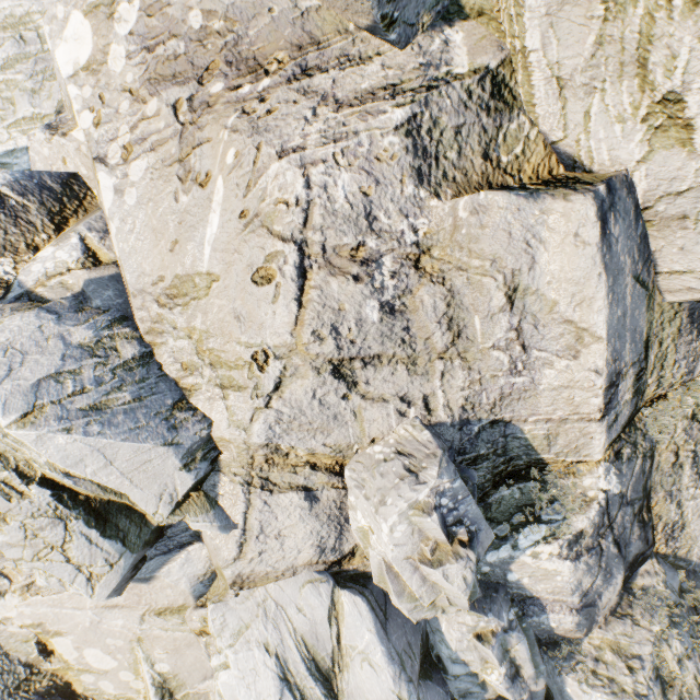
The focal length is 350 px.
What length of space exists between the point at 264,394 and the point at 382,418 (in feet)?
7.60

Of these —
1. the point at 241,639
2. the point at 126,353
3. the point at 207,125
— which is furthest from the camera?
the point at 241,639

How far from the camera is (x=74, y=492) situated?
6.65 meters

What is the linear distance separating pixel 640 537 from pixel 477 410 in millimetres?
6164

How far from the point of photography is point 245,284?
6219 mm

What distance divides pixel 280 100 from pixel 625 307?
7.06m

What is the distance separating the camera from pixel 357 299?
6.25 metres

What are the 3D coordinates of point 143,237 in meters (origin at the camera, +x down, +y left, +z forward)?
(-2.11, 3.87, 6.57)

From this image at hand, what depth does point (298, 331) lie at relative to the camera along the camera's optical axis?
20.6 ft

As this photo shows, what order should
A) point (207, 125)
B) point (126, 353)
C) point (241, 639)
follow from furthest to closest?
point (241, 639)
point (126, 353)
point (207, 125)

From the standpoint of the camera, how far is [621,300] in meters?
6.26

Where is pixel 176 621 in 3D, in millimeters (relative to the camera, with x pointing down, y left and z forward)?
(6431, 4102, 8281)

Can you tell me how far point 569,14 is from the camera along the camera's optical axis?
466 cm

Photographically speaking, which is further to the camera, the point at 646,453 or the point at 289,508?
the point at 646,453

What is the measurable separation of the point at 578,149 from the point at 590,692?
1187cm

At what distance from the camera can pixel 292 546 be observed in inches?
293

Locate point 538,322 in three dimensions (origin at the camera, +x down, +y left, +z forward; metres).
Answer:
(-0.50, -3.41, 6.33)

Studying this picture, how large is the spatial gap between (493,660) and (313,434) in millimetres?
6423

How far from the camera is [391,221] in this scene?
5992mm

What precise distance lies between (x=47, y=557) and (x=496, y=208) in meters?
10.4

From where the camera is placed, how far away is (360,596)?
7586 millimetres

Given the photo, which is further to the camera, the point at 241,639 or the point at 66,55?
the point at 241,639

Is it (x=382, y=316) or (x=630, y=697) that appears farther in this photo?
(x=630, y=697)
